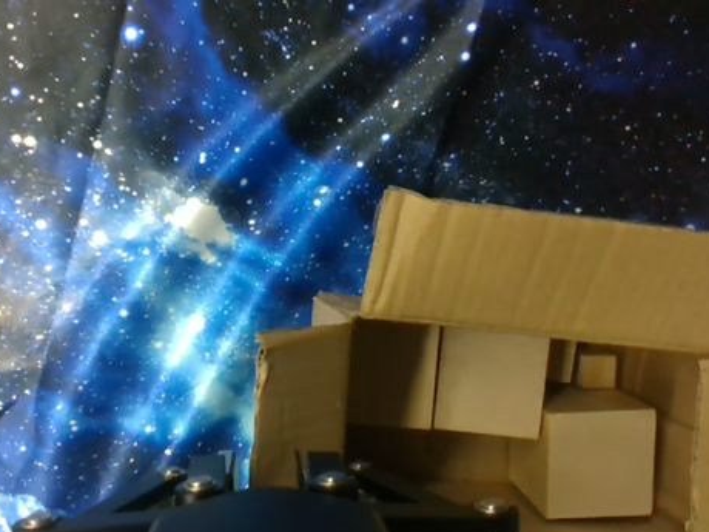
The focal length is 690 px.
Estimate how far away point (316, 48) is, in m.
0.425
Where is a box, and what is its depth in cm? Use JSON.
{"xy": [580, 471], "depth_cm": 37.5}
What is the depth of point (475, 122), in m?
0.433
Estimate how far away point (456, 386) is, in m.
0.375
